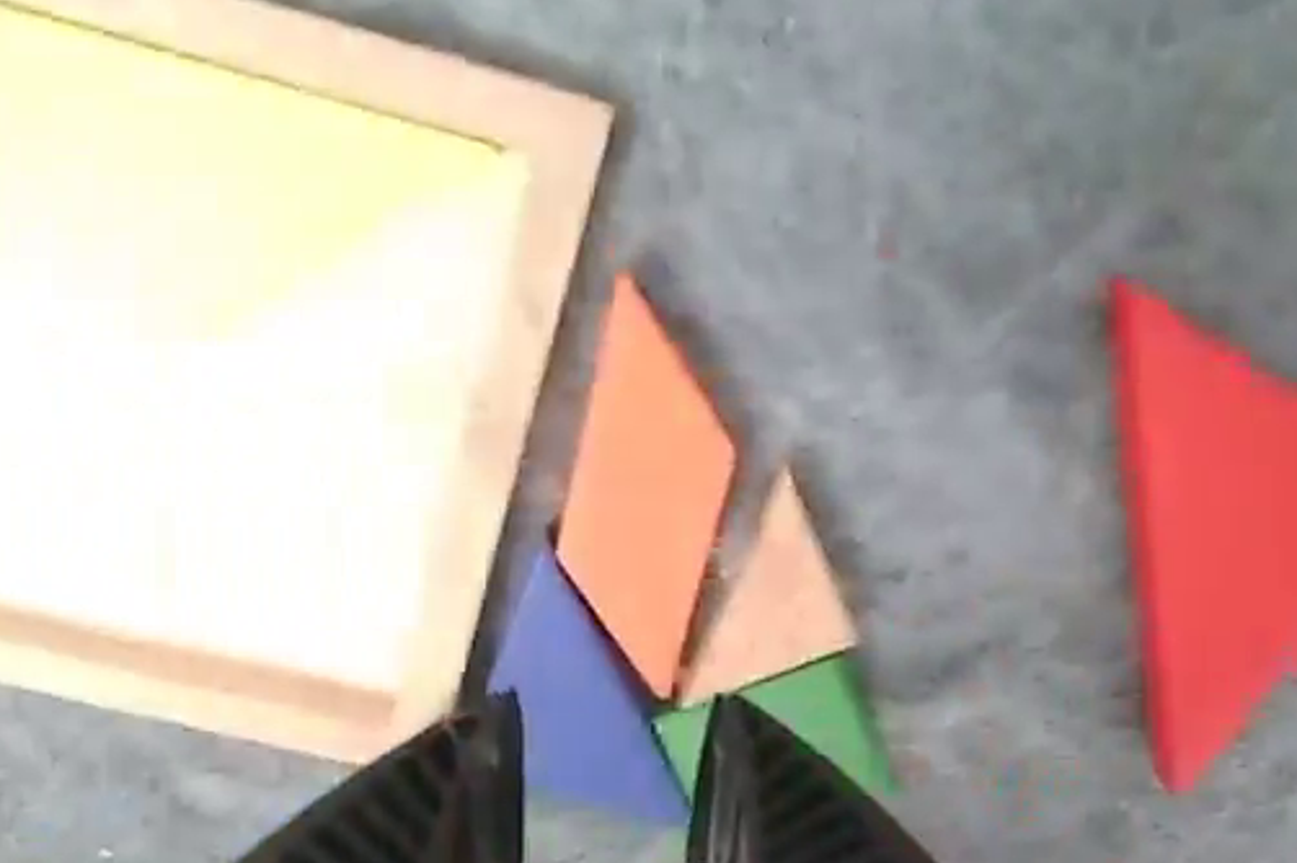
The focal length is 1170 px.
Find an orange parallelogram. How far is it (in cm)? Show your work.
Pixel: (647, 484)
Opposite edges: (574, 470), (728, 505)
Apparent size = sqrt((728 - 574)^2 + (505 - 470)^2) = 158 px
True size ≈ 2.6 cm
Depth = focal length * true size / apparent size = 1170 * 2.6 / 158 = 19.3 cm
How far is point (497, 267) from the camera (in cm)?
18.2
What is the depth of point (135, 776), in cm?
22.6
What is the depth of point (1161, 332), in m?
0.181
